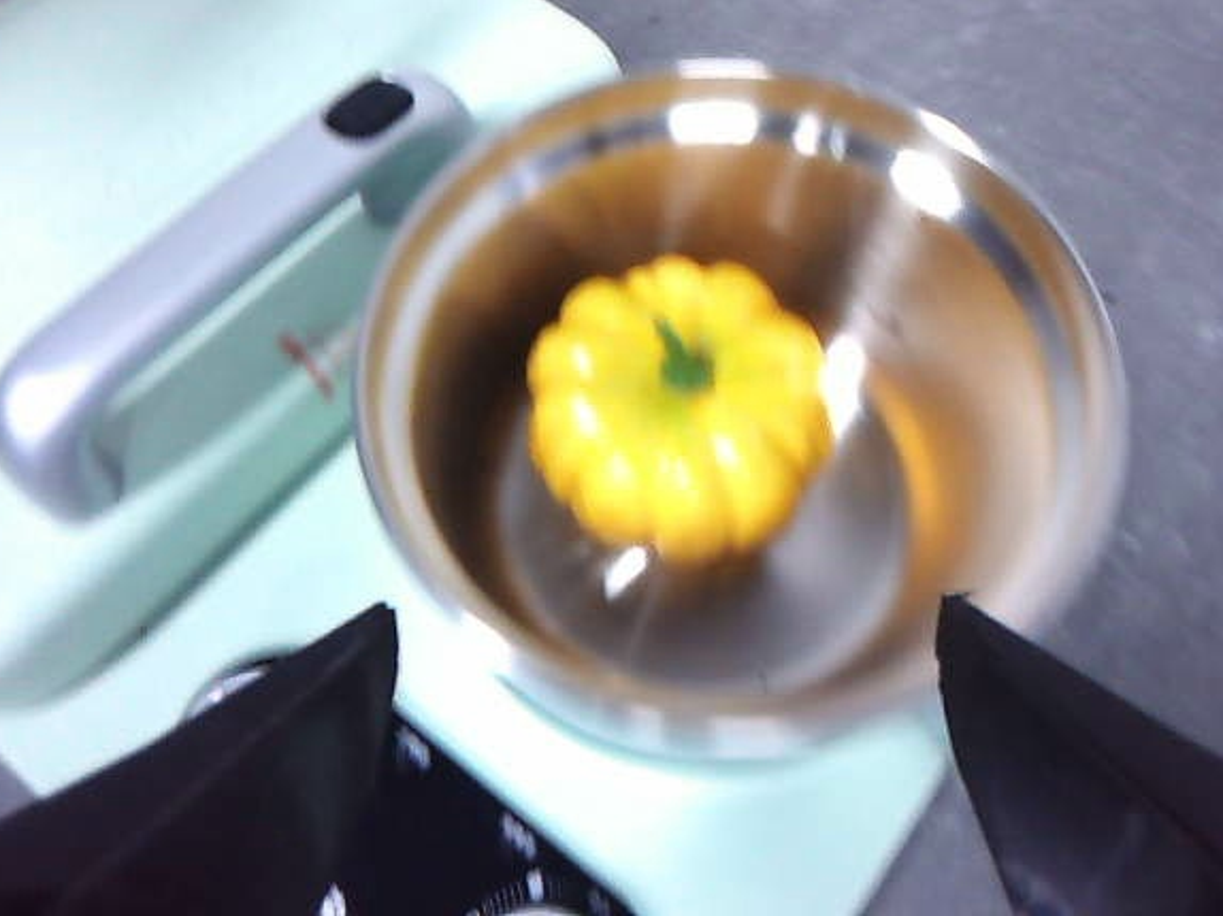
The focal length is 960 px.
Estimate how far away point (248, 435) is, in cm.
24.4
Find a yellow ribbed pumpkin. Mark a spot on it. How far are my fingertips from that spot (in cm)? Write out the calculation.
Where the fingertips would meet: at (672, 632), depth ≈ 12.3 cm
Yellow ribbed pumpkin: at (680, 405), depth ≈ 23.0 cm
Forward = object depth - fingertip depth = 23.0 - 12.3 = 10.7 cm
Right of the fingertips ≈ 0.3 cm
Down from the fingertips ≈ -2.9 cm
Distance = sqrt(forward^2 + right^2 + down^2) = sqrt(10.7^2 + 0.3^2 + (-2.9)^2) = 11.1 cm
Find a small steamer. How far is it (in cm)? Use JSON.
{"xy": [968, 427], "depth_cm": 23.9}
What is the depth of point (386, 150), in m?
0.233
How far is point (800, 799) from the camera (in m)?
0.241
